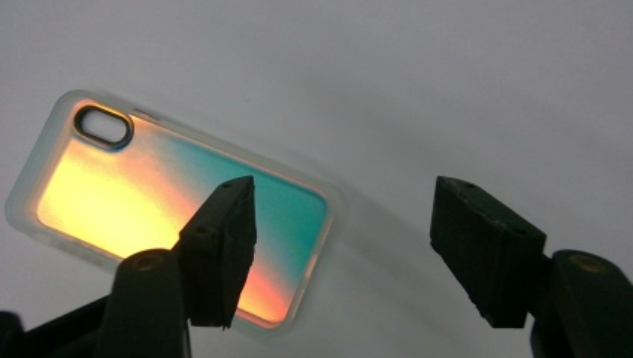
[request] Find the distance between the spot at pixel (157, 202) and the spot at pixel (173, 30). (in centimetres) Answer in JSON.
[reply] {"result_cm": 9.4}
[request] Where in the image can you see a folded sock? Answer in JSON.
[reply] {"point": null}
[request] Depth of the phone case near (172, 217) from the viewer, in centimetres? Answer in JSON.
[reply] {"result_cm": 16.0}
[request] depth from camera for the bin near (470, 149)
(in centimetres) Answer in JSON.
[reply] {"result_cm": null}
